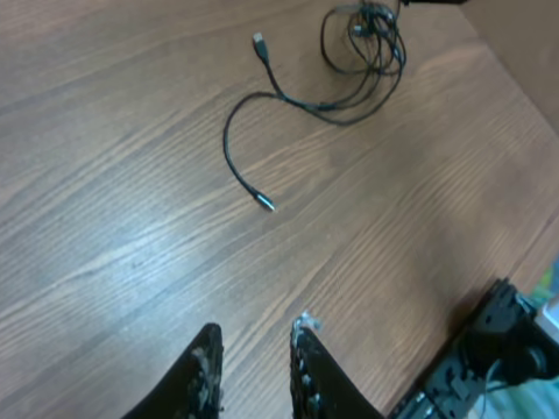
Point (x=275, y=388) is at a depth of 447 millimeters.
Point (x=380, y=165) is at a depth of 613 millimeters.
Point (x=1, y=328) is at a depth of 363 millimeters.
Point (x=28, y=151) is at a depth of 422 millimeters.
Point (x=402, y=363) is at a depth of 520 millimeters.
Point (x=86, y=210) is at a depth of 426 millimeters.
